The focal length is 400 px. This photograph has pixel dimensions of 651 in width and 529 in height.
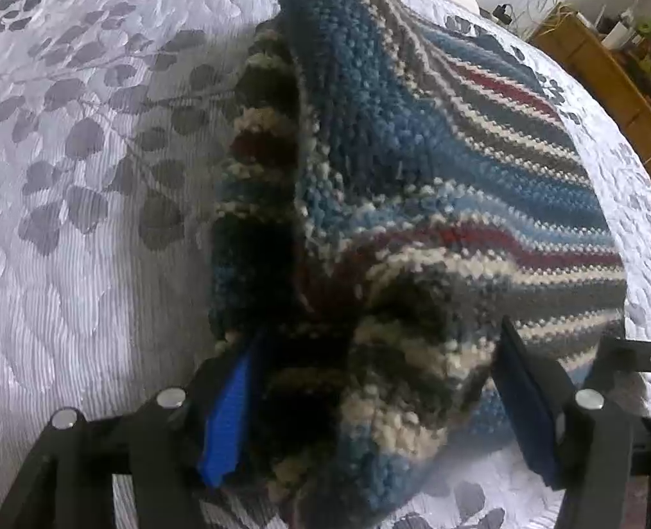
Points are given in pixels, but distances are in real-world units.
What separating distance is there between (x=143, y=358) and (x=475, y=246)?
112 mm

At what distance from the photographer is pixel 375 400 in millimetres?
83

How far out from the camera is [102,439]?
2.86 inches

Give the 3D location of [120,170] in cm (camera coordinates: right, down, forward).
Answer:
(-9.0, -3.8, 15.1)

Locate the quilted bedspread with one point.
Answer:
(26, 203)

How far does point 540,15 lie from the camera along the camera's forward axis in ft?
5.751

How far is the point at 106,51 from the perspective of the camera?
180mm

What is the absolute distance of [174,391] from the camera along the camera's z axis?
0.282 feet

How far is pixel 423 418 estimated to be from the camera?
0.264ft

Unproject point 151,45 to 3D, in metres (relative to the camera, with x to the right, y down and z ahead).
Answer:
(-0.107, -0.123, 0.190)

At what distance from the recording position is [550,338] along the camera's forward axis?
133 millimetres

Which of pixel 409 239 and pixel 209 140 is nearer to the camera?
pixel 409 239

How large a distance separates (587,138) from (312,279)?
44.3 centimetres

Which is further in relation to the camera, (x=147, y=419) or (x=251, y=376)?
(x=251, y=376)

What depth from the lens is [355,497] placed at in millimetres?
78

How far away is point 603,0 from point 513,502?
2765 millimetres

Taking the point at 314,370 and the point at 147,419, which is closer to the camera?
the point at 147,419

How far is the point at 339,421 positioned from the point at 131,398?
0.258 ft
